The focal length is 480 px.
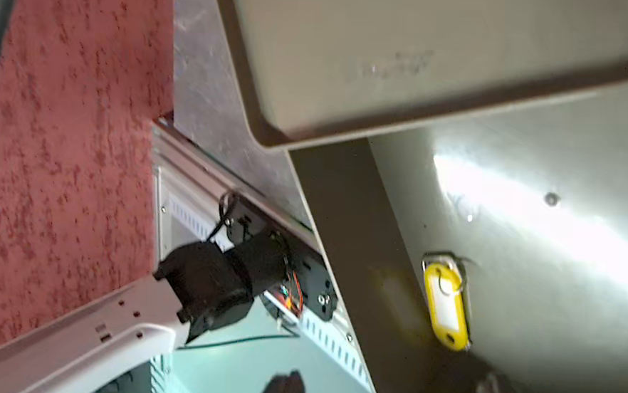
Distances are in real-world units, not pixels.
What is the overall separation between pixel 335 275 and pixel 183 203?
587mm

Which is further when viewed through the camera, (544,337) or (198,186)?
(198,186)

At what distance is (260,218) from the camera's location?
2.076 feet

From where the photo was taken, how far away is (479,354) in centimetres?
26.4

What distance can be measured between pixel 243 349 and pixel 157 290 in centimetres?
28.6

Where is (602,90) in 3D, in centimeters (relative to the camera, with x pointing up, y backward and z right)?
(2.5, -11.2, 7.5)

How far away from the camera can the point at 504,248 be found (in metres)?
0.227

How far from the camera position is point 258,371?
76.3 centimetres

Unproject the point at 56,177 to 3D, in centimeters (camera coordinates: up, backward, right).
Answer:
(3.1, -73.4, -35.4)

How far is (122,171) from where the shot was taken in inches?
31.49

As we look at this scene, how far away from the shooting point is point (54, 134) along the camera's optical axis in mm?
702

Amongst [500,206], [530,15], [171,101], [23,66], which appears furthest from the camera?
[171,101]

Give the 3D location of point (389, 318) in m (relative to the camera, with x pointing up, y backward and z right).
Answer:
(-0.059, -0.262, 0.042)

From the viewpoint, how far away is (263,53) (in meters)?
0.216

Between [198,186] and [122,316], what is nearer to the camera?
[122,316]

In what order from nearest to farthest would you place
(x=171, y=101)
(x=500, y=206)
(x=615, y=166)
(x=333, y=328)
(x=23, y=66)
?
(x=615, y=166) → (x=500, y=206) → (x=333, y=328) → (x=23, y=66) → (x=171, y=101)

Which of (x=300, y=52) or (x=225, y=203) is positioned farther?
(x=225, y=203)

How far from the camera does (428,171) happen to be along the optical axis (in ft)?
0.799

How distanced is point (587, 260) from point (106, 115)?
69.3cm

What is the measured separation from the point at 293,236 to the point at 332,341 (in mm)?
126

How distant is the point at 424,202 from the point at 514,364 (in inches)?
3.56

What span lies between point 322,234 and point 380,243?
0.041 m

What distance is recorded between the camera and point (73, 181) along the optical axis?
0.752 metres
